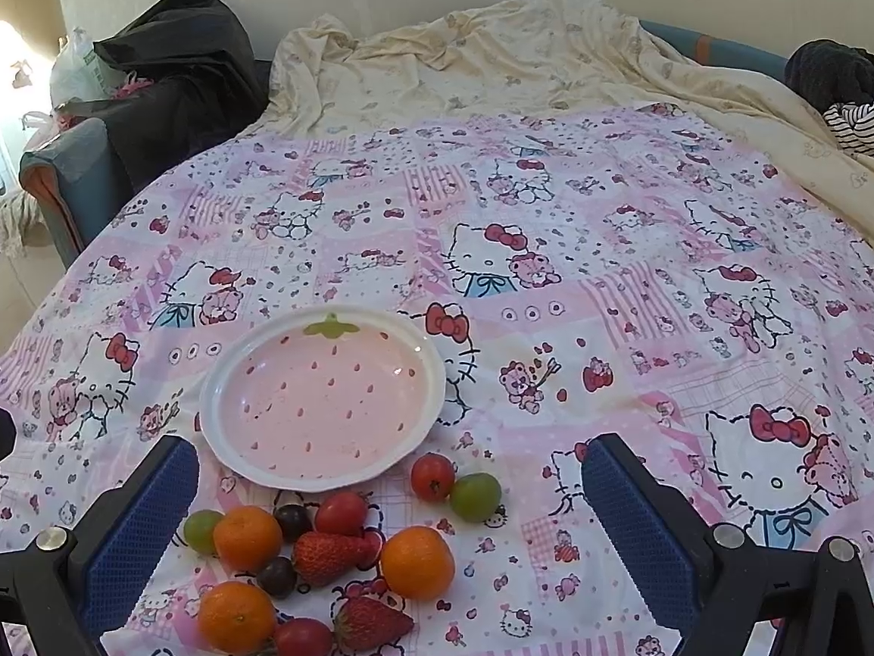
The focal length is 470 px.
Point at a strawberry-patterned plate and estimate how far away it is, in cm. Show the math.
Position in the image: (228, 401)
Edges: (201, 425), (444, 371)
Size in the image = √((444 - 201)² + (425 - 371)²) = 249 px
Real size ≈ 19.8 cm
Distance from the camera = focal length × real size / size in the image = 470 × 19.8 / 249 = 37.4 cm
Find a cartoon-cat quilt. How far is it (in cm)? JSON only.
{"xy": [637, 273], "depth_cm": 41.8}
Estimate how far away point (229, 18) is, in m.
1.17
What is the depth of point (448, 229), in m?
0.55
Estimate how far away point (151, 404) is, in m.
0.39
